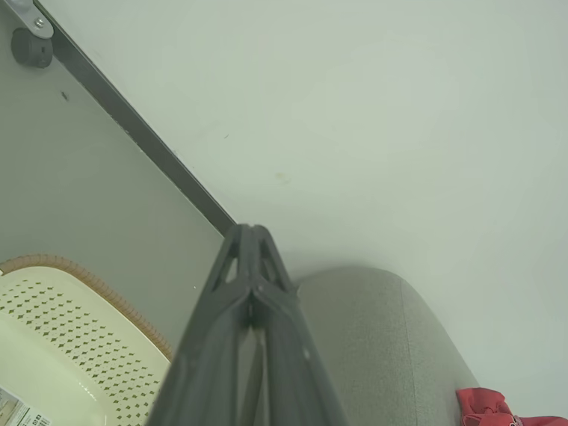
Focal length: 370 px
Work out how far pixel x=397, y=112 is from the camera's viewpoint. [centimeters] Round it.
Around 62 centimeters
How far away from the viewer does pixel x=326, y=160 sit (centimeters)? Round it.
Around 70 centimeters
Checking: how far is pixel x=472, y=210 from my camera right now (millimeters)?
Around 708 millimeters
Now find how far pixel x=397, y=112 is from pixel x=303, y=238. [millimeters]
Around 335 millimeters
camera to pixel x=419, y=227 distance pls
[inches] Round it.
Around 30 inches
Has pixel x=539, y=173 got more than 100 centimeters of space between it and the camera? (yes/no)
No
